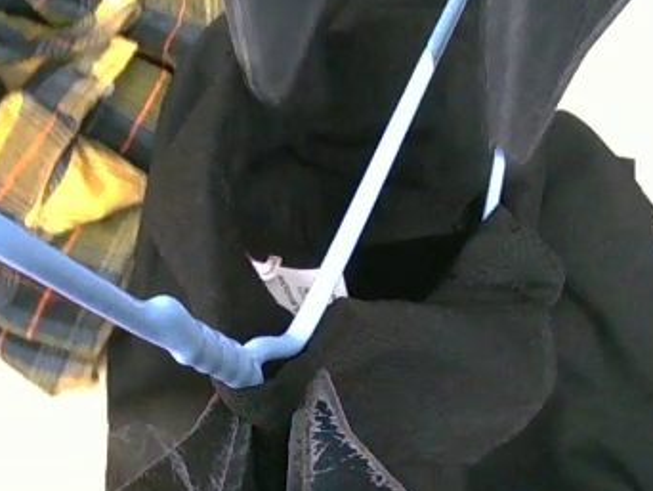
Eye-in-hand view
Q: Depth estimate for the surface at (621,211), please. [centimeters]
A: The camera is 39 centimeters from the surface at (621,211).
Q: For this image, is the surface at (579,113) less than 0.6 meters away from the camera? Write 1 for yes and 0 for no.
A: 1
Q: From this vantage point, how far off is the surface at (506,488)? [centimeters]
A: Roughly 36 centimeters from the viewpoint.
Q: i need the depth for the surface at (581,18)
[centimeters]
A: Close to 15 centimeters.
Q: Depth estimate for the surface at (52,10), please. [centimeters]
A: That's 42 centimeters.
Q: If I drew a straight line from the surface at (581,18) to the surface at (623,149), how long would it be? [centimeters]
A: Approximately 29 centimeters.
